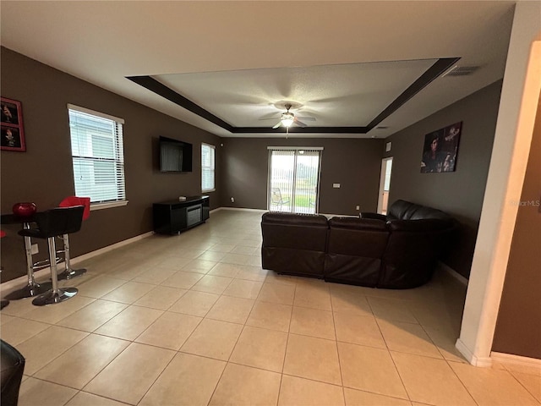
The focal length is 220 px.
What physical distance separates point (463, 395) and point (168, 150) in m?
5.43

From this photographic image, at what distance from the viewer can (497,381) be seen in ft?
5.05

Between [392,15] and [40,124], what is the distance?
3.92 metres

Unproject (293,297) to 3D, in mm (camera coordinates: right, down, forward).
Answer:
(265, 1076, 2520)

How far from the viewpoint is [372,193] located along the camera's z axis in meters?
7.04

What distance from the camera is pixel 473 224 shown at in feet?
9.37

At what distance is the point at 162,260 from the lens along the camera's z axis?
338cm

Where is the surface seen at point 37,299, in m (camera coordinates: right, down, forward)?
(-2.40, 1.00, 2.28)

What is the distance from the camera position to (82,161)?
3229 millimetres

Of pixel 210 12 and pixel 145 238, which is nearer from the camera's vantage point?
pixel 210 12

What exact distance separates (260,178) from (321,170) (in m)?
2.08

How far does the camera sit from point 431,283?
296 cm

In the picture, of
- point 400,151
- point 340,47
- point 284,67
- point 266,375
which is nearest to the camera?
point 266,375

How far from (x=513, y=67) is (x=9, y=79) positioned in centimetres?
457

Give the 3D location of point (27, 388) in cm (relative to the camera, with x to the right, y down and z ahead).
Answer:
(-152, 116, 138)

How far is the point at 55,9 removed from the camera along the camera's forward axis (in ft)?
5.82

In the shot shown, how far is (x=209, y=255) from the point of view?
3686mm

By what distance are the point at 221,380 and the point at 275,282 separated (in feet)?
4.70

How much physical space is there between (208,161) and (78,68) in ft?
14.1

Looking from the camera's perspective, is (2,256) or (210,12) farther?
(2,256)

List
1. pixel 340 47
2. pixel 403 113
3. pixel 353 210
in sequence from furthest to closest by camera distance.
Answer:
pixel 353 210 > pixel 403 113 > pixel 340 47

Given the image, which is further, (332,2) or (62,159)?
(62,159)

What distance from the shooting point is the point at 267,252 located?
297cm
